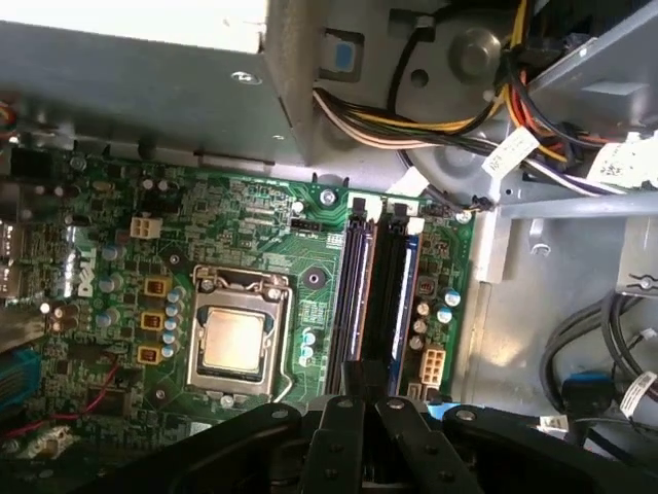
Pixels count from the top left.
sensor-to-processor socket distance: 8 in.
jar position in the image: Not in this picture.
